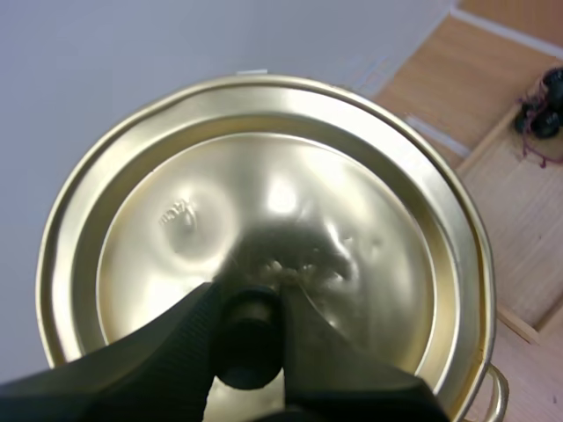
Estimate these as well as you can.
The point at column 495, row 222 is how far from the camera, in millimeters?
That's 362 mm.
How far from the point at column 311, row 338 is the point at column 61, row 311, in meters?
They're about 0.125 m apart.
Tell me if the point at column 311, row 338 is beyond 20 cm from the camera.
No.
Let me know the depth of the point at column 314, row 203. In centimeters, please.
14.5 cm from the camera.
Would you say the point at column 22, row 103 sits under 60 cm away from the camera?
Yes.
